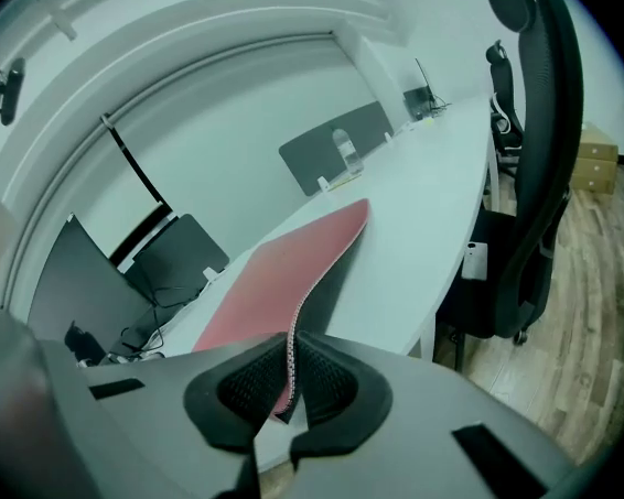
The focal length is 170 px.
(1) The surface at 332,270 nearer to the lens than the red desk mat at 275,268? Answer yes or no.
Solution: Yes
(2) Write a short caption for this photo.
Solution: A gripper holds the edge of a flexible red mat over a white office desk.
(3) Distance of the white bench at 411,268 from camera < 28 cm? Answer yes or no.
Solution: Yes
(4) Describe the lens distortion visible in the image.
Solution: Strong fisheye curvature
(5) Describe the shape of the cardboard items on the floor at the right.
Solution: Rectangular boxes
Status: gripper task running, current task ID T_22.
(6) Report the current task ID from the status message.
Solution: The current task ID is T_22.
